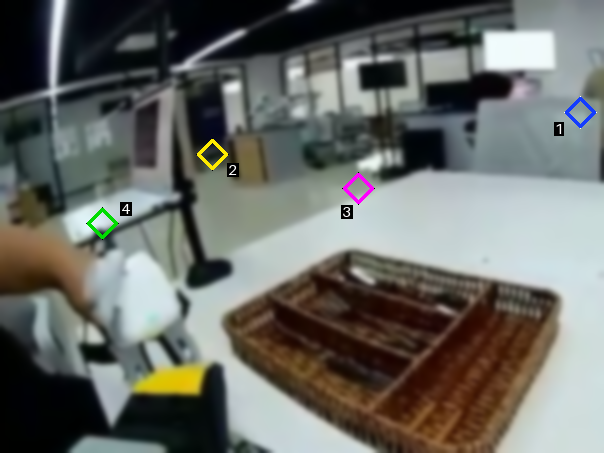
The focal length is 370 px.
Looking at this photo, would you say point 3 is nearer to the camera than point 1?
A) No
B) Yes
A
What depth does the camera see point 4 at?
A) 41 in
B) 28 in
B
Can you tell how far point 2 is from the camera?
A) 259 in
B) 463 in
A
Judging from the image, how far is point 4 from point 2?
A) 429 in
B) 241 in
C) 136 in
B
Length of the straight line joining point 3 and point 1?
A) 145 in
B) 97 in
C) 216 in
A
